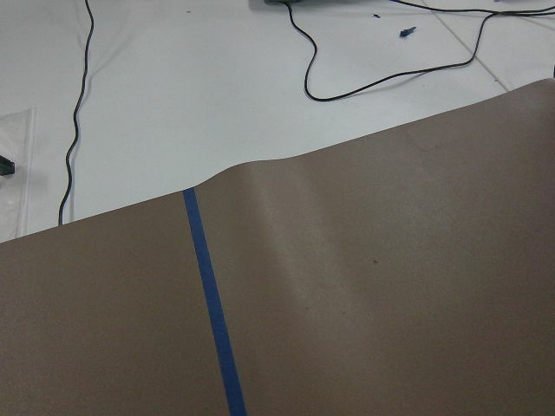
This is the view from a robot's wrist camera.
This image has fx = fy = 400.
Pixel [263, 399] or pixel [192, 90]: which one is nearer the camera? pixel [263, 399]
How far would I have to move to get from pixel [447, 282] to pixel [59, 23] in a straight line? about 29.7 inches
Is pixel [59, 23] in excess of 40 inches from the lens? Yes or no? no
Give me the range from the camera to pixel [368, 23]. about 24.7 inches
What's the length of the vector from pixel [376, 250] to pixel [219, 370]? about 5.5 inches
